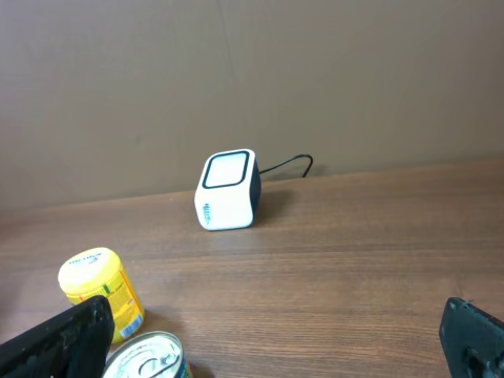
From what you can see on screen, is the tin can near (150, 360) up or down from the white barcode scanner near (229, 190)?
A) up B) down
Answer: B
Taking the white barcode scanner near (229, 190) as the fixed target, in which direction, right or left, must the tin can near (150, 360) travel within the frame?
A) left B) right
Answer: B
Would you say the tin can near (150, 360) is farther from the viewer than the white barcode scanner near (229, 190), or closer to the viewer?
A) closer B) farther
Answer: A
